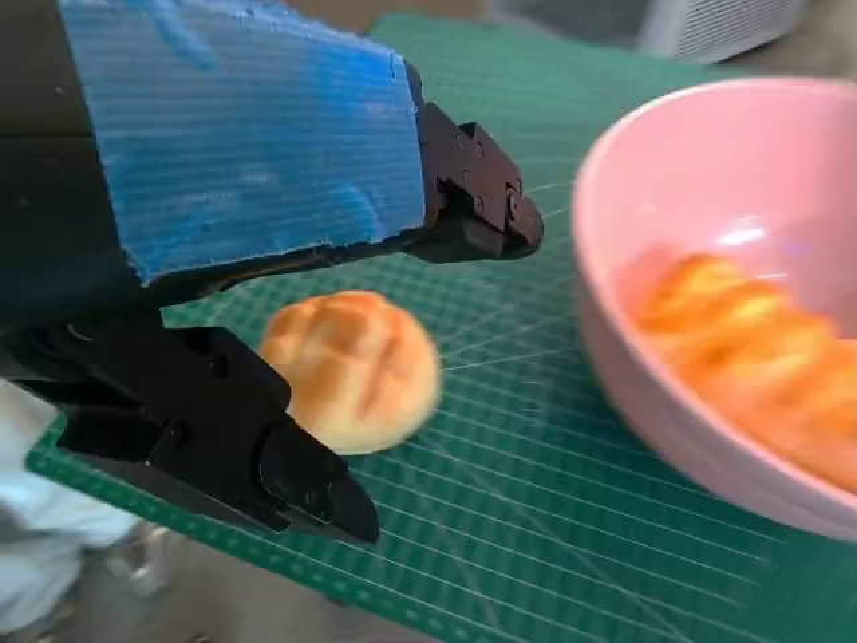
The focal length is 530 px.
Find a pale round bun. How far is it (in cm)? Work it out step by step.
Location: (358, 361)
Edges: (321, 296), (394, 445)
Apparent size = sqrt((394 - 321)^2 + (445 - 296)^2) = 166 px
True size: about 7.0 cm
Depth = focal length * true size / apparent size = 530 * 7.0 / 166 = 22.3 cm
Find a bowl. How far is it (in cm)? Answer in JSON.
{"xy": [737, 168], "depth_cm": 25.1}
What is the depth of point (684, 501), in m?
0.22
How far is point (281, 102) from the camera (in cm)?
6.1
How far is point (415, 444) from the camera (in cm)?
23.4
